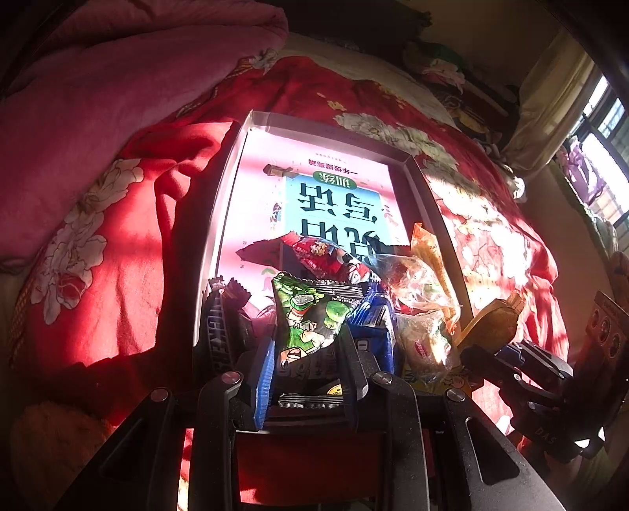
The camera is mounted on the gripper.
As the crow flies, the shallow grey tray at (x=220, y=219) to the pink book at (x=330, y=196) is 4.5 inches.
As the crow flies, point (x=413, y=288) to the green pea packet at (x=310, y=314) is 3.7 inches.
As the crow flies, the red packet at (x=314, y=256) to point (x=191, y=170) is 5.7 inches.
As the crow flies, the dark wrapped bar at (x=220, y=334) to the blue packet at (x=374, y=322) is 3.3 inches.
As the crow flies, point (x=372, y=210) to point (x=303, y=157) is 3.9 inches.
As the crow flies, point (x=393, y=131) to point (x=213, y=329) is 17.4 inches.
